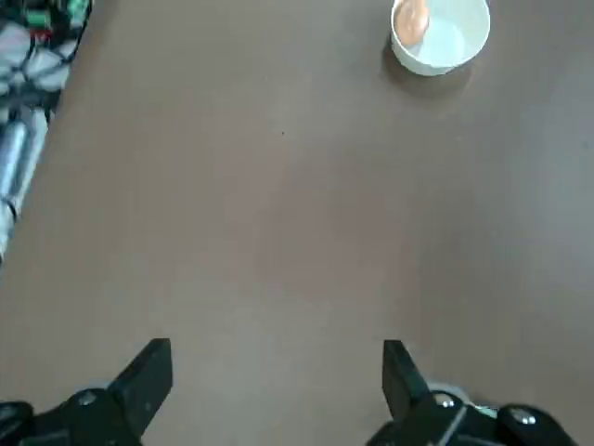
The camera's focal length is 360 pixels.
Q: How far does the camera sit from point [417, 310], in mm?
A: 455
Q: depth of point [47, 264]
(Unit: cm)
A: 45.9
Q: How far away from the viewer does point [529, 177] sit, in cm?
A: 46.5
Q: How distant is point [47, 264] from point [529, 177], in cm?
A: 63.4
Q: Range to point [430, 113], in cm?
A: 47.1
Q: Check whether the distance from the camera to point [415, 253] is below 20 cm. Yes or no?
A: No.
